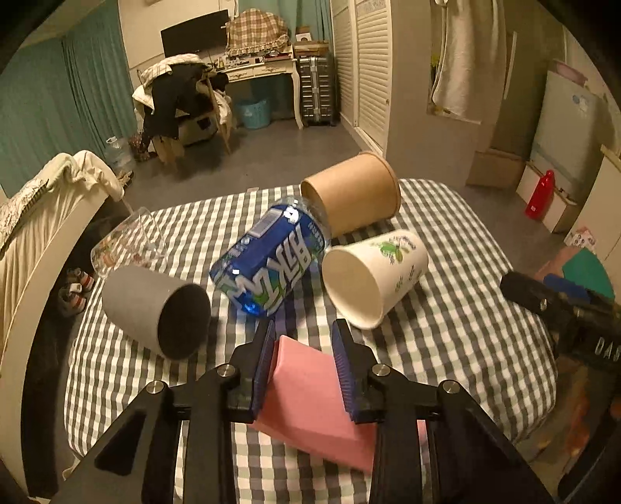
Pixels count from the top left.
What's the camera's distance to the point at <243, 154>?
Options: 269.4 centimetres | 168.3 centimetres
168.3 centimetres
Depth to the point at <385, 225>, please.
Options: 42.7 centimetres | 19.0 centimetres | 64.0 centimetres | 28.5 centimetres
28.5 centimetres
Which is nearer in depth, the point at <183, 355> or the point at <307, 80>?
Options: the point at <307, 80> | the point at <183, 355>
the point at <183, 355>
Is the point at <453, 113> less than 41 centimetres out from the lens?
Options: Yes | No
No
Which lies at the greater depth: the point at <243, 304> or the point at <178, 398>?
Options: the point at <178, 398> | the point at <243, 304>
the point at <243, 304>
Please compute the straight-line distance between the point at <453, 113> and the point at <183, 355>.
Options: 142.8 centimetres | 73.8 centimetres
142.8 centimetres
